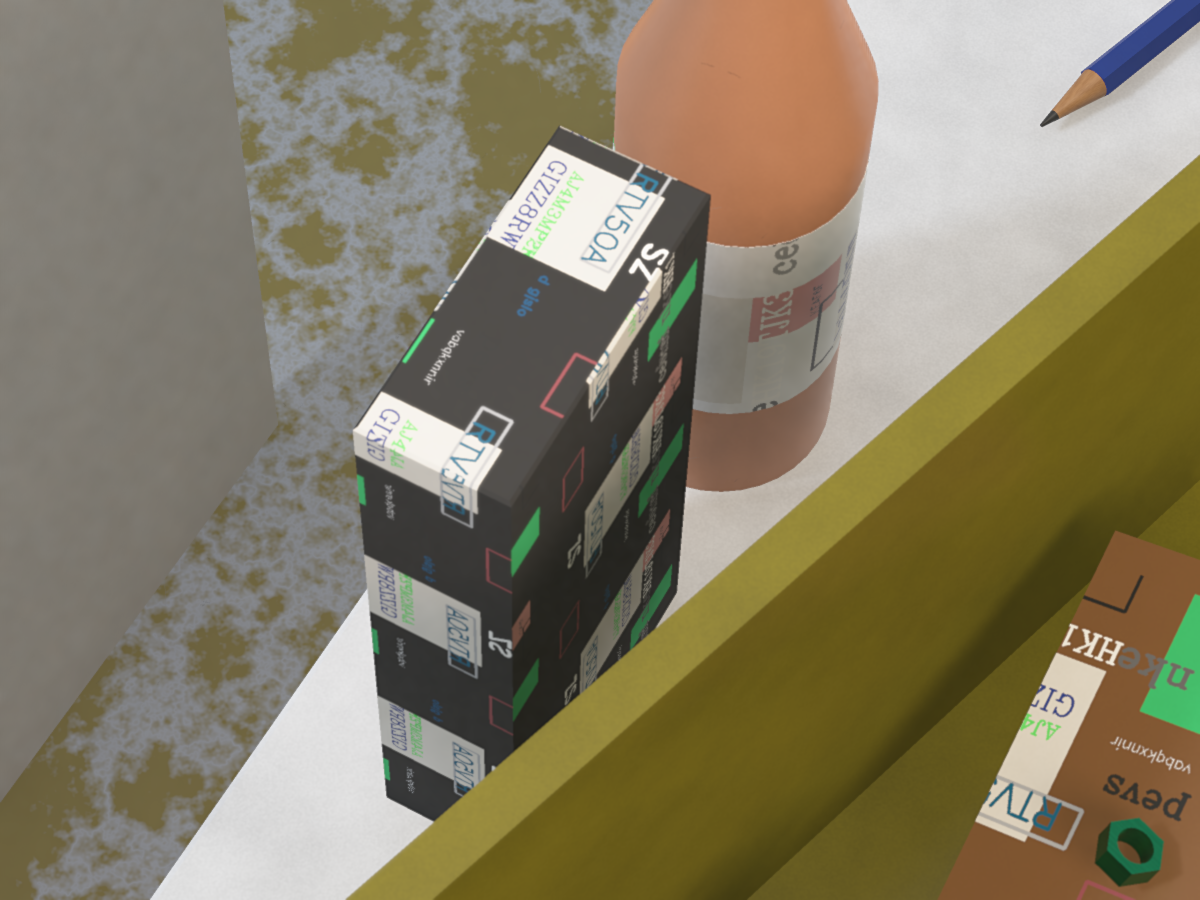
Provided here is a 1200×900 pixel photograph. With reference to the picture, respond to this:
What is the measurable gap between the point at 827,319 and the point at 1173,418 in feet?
0.285

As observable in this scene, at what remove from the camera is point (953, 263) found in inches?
34.99

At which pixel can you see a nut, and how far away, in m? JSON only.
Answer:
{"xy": [1139, 842], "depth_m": 0.724}

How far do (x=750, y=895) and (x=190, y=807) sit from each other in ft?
2.992

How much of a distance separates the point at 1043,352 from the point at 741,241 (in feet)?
0.327

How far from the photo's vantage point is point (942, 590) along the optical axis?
0.736 meters

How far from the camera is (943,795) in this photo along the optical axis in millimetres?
807

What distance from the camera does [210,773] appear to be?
5.501 ft

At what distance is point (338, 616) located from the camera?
1723 mm

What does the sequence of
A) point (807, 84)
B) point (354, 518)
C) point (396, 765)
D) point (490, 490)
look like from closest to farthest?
point (490, 490), point (807, 84), point (396, 765), point (354, 518)

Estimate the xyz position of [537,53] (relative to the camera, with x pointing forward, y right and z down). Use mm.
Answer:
(1909, -36, -231)

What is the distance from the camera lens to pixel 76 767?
167.7cm

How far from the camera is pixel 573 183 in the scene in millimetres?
681

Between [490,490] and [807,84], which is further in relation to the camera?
[807,84]

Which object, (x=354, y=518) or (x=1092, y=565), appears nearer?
(x=1092, y=565)

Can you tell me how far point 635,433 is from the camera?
71.4cm

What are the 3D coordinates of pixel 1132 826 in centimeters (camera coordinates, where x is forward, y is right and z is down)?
(72.1, 11.7, 8.3)

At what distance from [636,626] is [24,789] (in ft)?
3.030
